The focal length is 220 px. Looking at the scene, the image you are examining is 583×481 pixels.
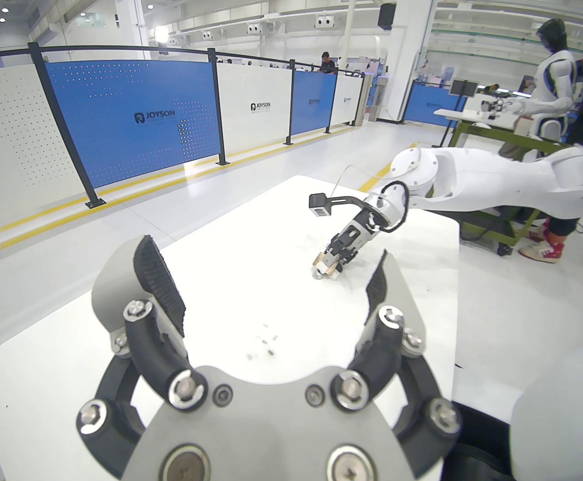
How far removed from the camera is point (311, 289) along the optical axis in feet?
1.409

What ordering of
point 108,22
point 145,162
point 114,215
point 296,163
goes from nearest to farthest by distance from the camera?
point 114,215, point 145,162, point 296,163, point 108,22

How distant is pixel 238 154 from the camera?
119.82 inches

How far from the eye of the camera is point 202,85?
2.129 meters

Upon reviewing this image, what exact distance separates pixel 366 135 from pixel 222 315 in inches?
206.37

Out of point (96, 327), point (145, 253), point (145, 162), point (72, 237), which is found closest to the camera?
point (145, 253)

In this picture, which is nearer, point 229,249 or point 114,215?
point 229,249

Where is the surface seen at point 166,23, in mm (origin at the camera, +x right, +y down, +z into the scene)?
(-2491, -5017, 4565)

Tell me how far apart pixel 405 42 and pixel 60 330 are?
22.974 ft

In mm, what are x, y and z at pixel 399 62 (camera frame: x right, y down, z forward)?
(2852, -4181, 4747)

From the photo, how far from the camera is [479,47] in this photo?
12.868ft

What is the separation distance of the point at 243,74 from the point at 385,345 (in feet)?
10.211

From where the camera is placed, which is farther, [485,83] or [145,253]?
[485,83]

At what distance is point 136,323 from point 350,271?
0.451 metres

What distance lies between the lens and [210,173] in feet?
8.125

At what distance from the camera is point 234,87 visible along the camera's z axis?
2.419 metres

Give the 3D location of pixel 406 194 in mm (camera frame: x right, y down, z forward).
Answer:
(224, -84, 370)

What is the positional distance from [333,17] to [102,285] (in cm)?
746.4

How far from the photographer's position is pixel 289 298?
0.408 meters

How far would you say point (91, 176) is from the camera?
1722 mm

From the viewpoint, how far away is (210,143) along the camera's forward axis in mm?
2507

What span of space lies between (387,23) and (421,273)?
6665mm
